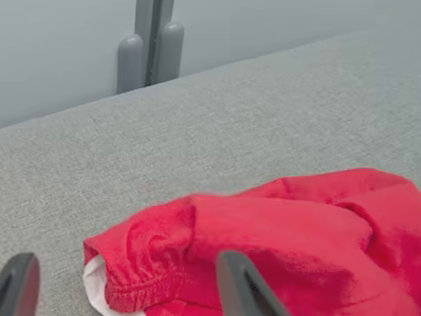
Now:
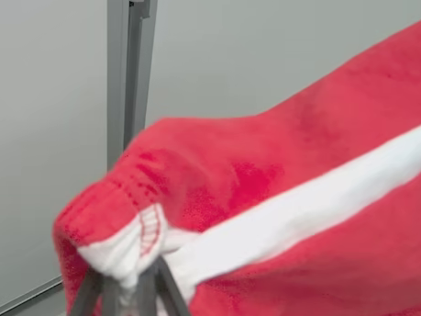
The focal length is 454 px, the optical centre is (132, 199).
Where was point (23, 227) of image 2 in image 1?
[58, 51]
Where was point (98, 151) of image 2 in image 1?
out of view
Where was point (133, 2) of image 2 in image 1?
out of view
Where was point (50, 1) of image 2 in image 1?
out of view
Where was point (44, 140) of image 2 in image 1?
out of view
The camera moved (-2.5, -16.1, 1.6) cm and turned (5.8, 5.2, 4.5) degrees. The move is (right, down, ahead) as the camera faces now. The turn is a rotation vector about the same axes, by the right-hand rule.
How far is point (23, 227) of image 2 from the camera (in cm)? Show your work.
Match in image 1: (58, 51)
Lens distortion: small
With the camera's turn undone = (58, 51) rotated by (-5.8, -5.2, -4.5) degrees = (8, 106)
Parallax in y = 106 − 227 = -121 px
Pixels from centre = 106 − 199 = -93 px
Depth = (focal length × move down − pixels from centre × move ahead) / parallax = (454 × (-16.1) − (-93) × 1.6) / (-121) = (-7309.4 − (-148.8)) / (-121) = -7160.6 / (-121) = 59.2 cm
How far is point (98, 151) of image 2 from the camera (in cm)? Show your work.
Match in image 1: out of view, so can't triangulate
Estimated depth ≈ 58.1 cm
